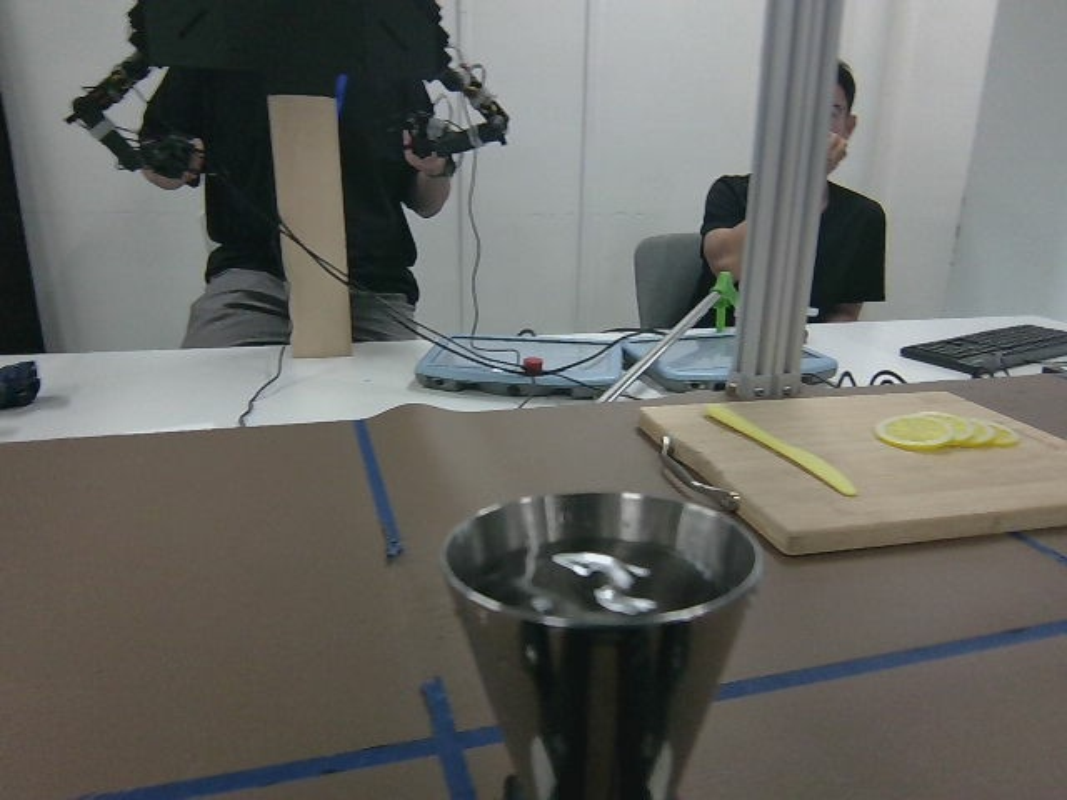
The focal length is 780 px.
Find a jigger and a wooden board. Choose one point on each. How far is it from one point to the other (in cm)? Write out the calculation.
Jigger: at (602, 604), depth ≈ 13.4 cm
Wooden board: at (954, 492), depth ≈ 53.1 cm
Gap in the image plane ≈ 27.7 cm
Depth gap = 53.1 - 13.4 = 39.7 cm
Straight-line distance = √(gap in the image plane² + depth gap²) = √(27.7² + 39.7²) = 48.4 cm
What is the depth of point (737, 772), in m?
0.309
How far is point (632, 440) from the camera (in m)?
0.650
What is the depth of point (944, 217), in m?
2.381
